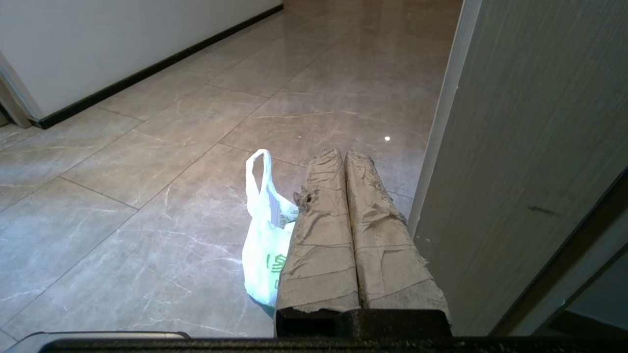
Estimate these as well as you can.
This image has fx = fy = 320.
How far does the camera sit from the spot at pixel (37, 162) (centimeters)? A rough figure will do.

Estimated at 123 centimeters.

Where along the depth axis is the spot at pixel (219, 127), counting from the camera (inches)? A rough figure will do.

It's about 55 inches away.

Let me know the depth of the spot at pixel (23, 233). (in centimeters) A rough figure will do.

Around 96 centimeters.

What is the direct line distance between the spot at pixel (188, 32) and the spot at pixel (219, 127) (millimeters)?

Best guess: 988 millimeters.

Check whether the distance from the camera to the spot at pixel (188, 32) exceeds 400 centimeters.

No.

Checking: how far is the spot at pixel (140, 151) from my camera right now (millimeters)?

Maybe 1271 millimeters.

